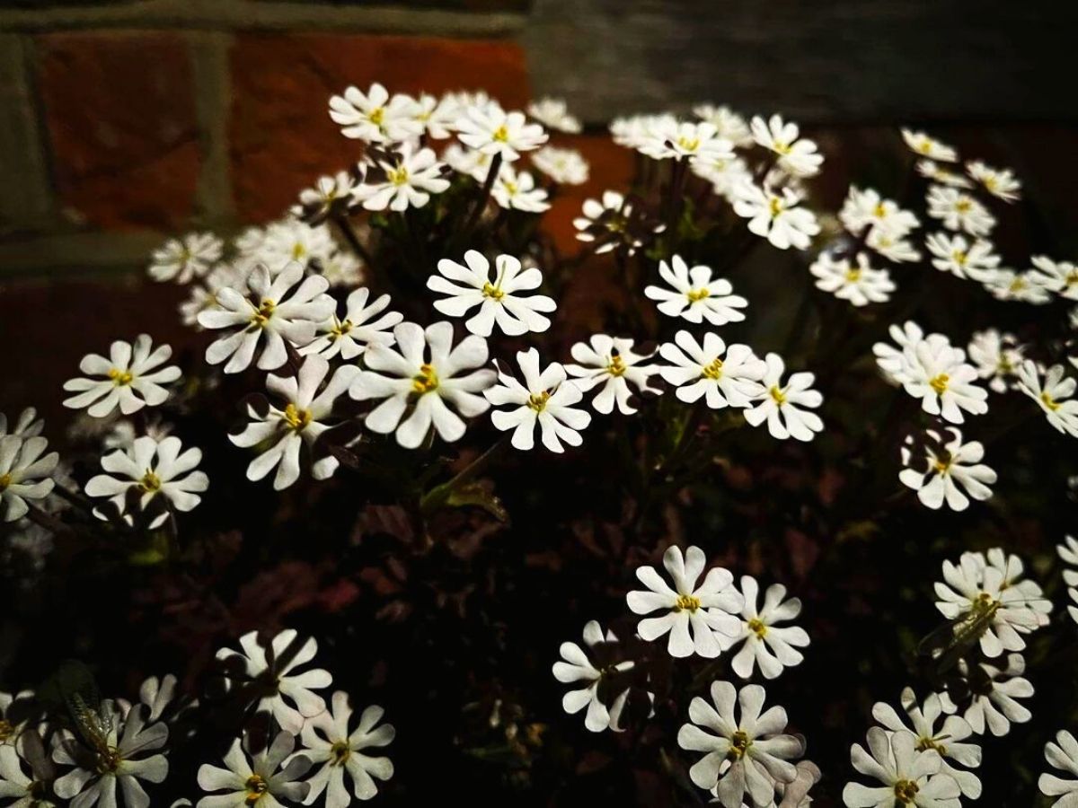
(1) Q: distance between the five-petaled white flower at (424, 382) and the red brick at (323, 71)? Measure in inches. Format: JSON
Solution: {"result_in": 7.2}
(2) How far off is the red brick at (323, 71) from whoever took this picture? Measure in inches. Format: JSON
Solution: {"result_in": 13.8}
(3) How much more distant from the viewpoint is the surface at (316, 490) than the five-petaled white flower at (424, 382)? Measure in inches. Format: JSON
Solution: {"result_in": 2.7}
